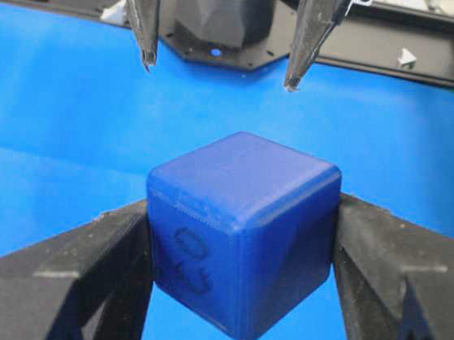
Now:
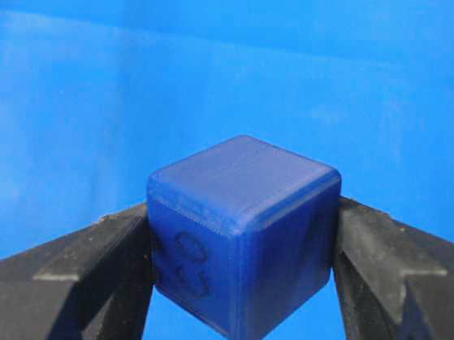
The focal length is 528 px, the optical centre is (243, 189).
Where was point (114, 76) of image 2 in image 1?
[22, 201]
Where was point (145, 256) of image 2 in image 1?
on the gripper
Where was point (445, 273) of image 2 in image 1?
on the gripper
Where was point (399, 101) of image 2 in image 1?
hidden
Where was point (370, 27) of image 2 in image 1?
hidden
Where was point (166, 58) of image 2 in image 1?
[77, 186]
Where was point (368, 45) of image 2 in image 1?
hidden
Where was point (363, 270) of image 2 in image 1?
on the gripper
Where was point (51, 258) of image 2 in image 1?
on the gripper
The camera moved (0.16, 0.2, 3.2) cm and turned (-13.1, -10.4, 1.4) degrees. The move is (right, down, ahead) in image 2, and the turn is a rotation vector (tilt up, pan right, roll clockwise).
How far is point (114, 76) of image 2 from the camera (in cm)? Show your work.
Match in image 1: (22, 201)
Lens distortion: small
Corrected for the turn = (22, 201) rotated by (13.1, 10.4, -1.4) degrees = (124, 85)
Disparity in x = 124 - 114 = 10 px
Pixels from centre = 124 - 243 = -119 px
Depth = (focal length · move right - pixels from centre · move ahead) / disparity = (528 · 0.16 - (-119) · 3.2) / 10 = (84.48 - (-380.8)) / 10 = 465.28 / 10 = 46.5 cm
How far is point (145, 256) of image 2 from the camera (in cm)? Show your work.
Match in image 1: it moves with the camera, so can't triangulate
Depth ≈ 14.0 cm
